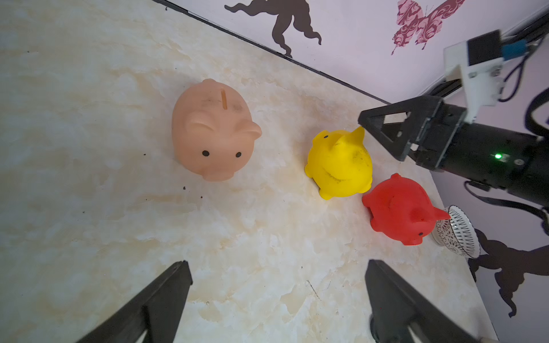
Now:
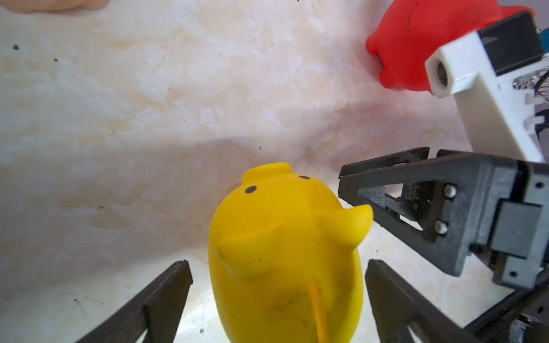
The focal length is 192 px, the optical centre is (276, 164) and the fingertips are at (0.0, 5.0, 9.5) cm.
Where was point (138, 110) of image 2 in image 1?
[238, 233]
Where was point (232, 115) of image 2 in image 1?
[287, 242]
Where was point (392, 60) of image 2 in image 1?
[379, 217]
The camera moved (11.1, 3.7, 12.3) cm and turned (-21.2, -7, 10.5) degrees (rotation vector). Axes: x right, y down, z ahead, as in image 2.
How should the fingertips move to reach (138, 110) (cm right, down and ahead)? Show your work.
Same point in image 1: (238, 233)
Lens distortion: small
With the camera's turn undone = (238, 233) rotated by (21.2, 7, -10.5) degrees = (270, 162)
Shift in x = 270 - 138 = 132 px
Pixels from centre = 270 - 276 = -6 px
Depth = (focal length · move right - pixels from centre · move ahead) / shift = (192 · 11.1 - (-6) · 12.3) / 132 = (2131.2 - (-73.8)) / 132 = 2205 / 132 = 16.7 cm
Right of the camera ≈ -12.0 cm
Down from the camera ≈ -4.4 cm
Offset = (right, down, depth) - fingertips = (-12.0, -4.4, 16.7) - (0.0, 5.0, 9.5) = (-12.0, -9.4, 7.2) cm
Between the fingers? no
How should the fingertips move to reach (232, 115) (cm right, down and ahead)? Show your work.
Same point in image 1: (287, 242)
Lens distortion: small
With the camera's turn undone = (287, 242) rotated by (21.2, 7, -10.5) degrees = (316, 163)
Shift in x = 316 - 232 = 84 px
Pixels from centre = 316 - 276 = 40 px
Depth = (focal length · move right - pixels from centre · move ahead) / shift = (192 · 11.1 - 40 · 12.3) / 84 = (2131.2 - 492) / 84 = 1639.2 / 84 = 19.5 cm
Right of the camera ≈ -4.4 cm
Down from the camera ≈ -4.7 cm
Offset = (right, down, depth) - fingertips = (-4.4, -4.7, 19.5) - (0.0, 5.0, 9.5) = (-4.4, -9.7, 10.0) cm
Between the fingers? no
